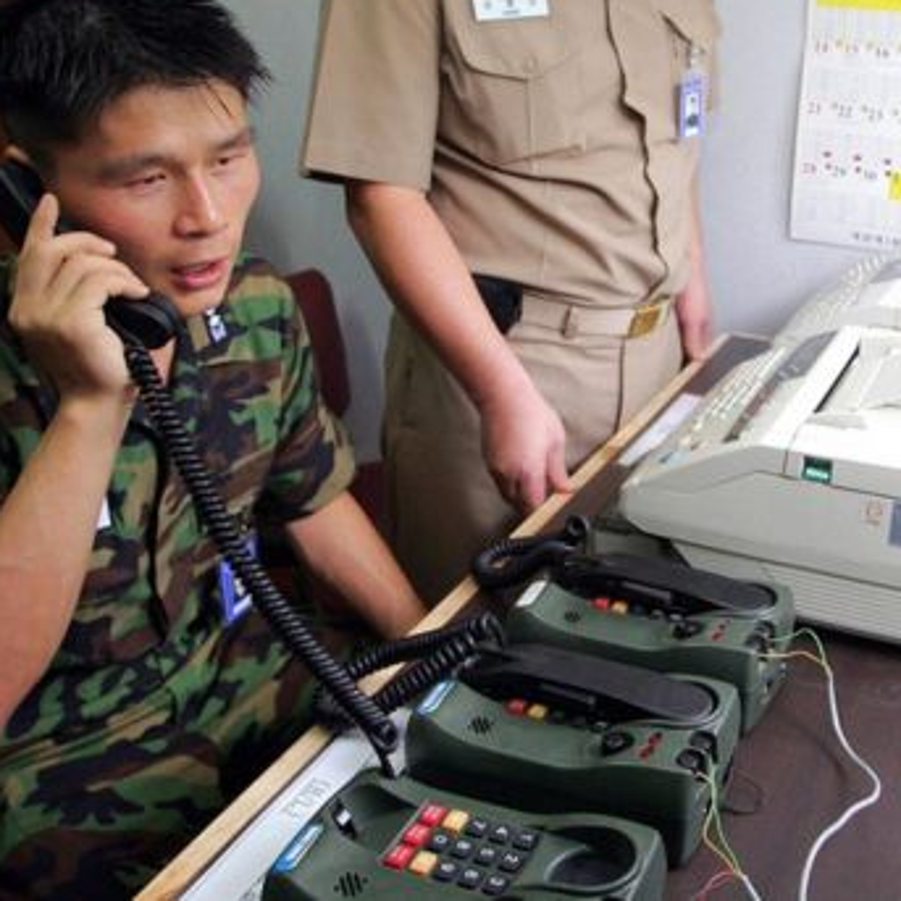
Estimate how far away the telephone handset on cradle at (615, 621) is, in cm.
101.6
